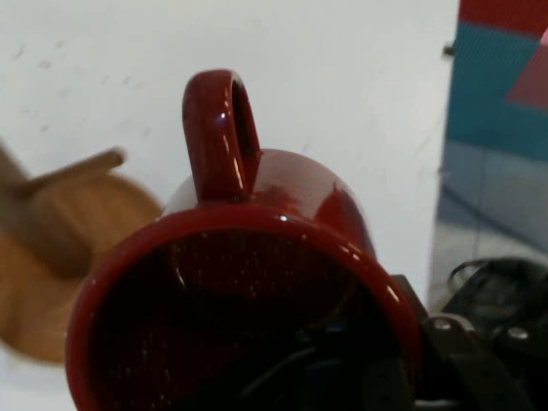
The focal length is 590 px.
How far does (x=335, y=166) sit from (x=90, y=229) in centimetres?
19.7

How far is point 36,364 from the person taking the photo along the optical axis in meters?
0.412

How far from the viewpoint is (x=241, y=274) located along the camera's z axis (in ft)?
0.658

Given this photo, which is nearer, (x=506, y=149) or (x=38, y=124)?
(x=38, y=124)

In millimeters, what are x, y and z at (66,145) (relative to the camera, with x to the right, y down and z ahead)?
(-169, -49, 485)

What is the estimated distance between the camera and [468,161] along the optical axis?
47.11 inches

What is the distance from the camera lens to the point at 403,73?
512mm

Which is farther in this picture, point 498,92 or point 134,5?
point 498,92

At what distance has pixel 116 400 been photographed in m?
0.160

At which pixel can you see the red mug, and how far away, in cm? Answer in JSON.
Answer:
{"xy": [257, 295], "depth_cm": 20.3}

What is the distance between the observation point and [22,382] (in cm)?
40.6

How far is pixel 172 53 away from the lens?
52.0 cm

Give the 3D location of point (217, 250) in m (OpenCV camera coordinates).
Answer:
(-0.019, 0.015, 0.198)

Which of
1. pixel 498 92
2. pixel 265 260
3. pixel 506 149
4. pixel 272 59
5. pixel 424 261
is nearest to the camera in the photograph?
pixel 265 260

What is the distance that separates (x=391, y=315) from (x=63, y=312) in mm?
342

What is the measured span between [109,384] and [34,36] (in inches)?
17.63

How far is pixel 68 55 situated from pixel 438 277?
2.636 feet

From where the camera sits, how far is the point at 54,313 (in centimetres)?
42.4
